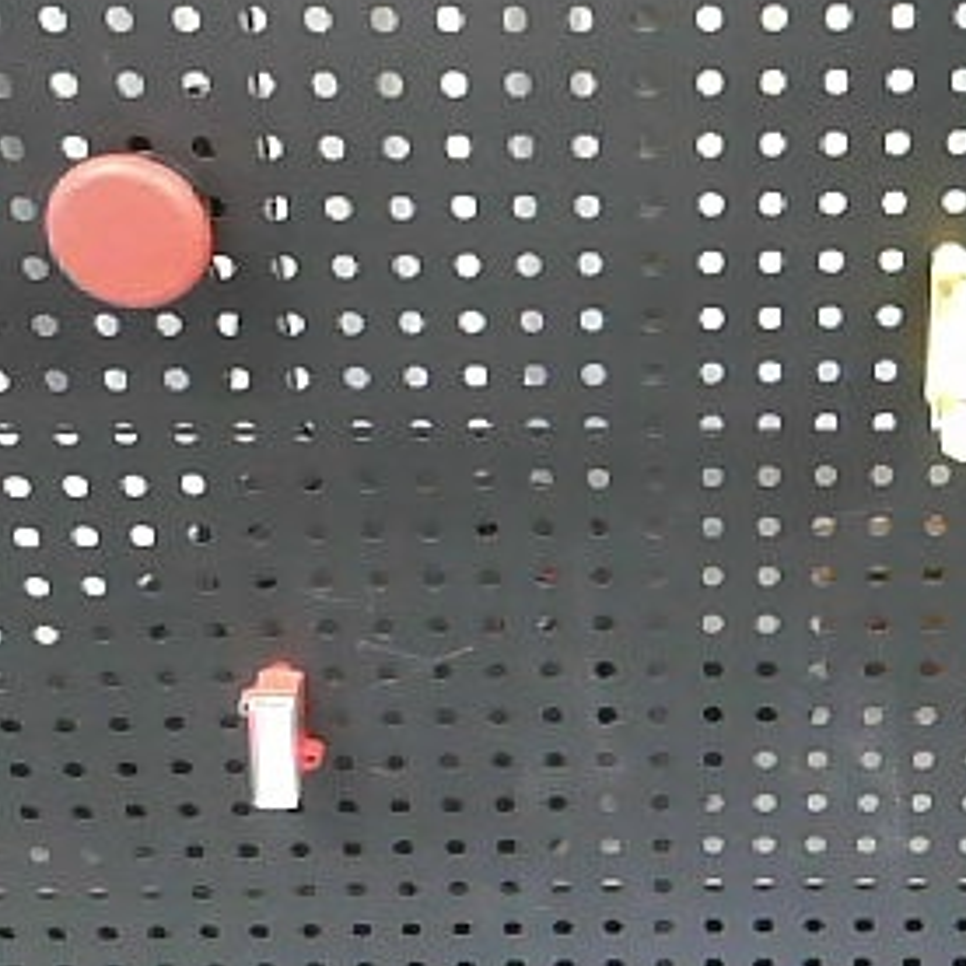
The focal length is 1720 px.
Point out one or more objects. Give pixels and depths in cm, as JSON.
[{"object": "black perforated pegboard panel", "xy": [404, 404], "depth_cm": 46.4}]
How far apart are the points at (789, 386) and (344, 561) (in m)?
0.135
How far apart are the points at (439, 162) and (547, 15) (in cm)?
4.6
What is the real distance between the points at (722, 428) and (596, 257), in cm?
6.0
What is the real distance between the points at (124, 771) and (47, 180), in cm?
18.3
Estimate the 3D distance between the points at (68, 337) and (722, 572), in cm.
18.8
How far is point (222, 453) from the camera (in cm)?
46.9
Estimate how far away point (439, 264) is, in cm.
44.7
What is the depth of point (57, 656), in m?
0.499
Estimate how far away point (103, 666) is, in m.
0.499
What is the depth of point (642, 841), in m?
0.529
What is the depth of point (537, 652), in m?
0.502
